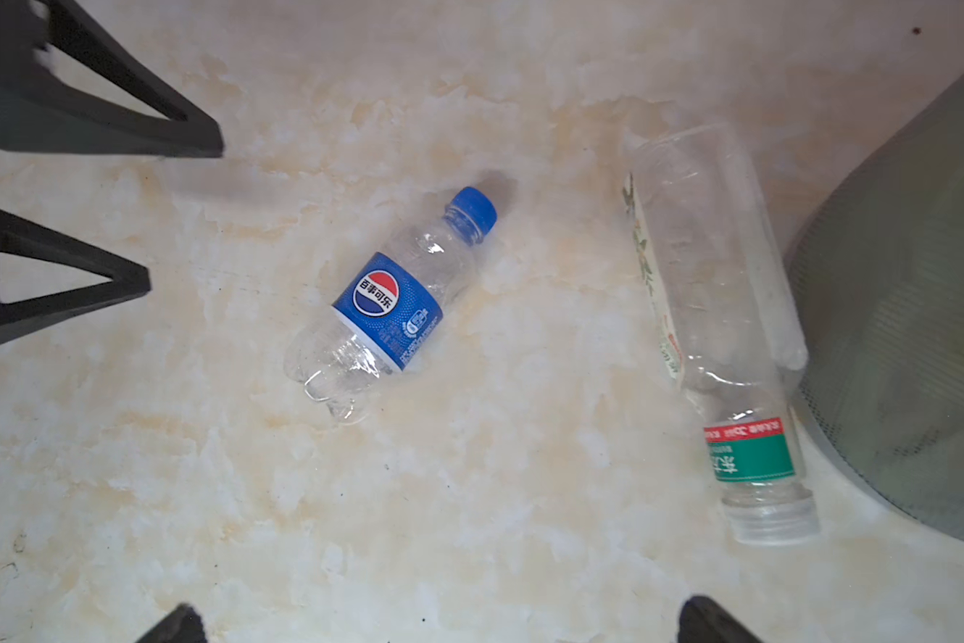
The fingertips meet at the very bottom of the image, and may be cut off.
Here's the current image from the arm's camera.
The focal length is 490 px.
what's the side-to-side gap from the fingers to the white bottle seen at 356,344
Roughly is fine.

left by 5 cm

The blue cap - right of the hand or not?

yes

Is the blue cap higher or lower than the gripper's aim point in the wrist camera, and by what distance? Roughly is fine.

up by 3 cm

